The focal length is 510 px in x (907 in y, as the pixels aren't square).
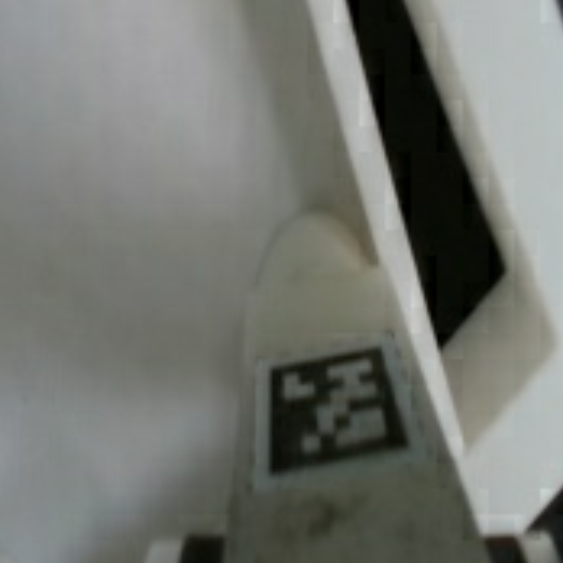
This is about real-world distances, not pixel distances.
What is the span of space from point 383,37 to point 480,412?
55 mm

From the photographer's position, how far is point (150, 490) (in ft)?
0.438

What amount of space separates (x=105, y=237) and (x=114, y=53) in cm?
2.7

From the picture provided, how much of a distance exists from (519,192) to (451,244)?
0.082 ft

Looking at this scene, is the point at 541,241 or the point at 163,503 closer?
the point at 541,241

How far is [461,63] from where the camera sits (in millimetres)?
104

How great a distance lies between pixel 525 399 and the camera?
0.105 m

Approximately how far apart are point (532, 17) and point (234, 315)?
0.082 m

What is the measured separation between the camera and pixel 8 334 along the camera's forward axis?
14.1 centimetres

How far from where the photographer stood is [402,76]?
0.411ft

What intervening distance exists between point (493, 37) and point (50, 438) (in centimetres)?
12.8

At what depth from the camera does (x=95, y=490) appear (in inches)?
5.49

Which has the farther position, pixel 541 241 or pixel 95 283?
pixel 95 283

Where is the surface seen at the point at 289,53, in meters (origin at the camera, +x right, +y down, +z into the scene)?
(0.002, -0.032, 0.128)

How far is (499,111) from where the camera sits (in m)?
0.106

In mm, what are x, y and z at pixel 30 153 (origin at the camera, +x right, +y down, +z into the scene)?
(-62, -18, 132)

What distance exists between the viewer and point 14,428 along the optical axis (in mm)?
146

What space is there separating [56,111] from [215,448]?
6.1cm

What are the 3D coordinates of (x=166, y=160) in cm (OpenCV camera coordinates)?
(-2.9, -1.7, 13.3)

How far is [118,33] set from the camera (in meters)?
0.127
